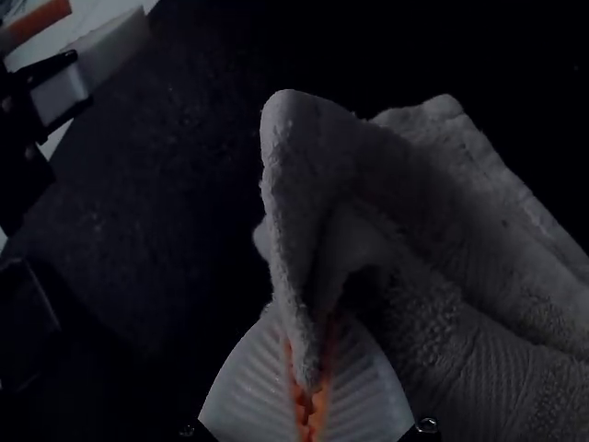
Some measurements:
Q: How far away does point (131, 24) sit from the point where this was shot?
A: 15.7 centimeters
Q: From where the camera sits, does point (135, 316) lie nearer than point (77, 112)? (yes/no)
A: no
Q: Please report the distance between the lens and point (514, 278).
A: 15.0 centimeters
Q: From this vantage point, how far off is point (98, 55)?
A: 15.0 centimeters
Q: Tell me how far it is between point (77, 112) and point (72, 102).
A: 0.5 centimeters
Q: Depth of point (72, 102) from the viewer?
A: 14.9 centimeters
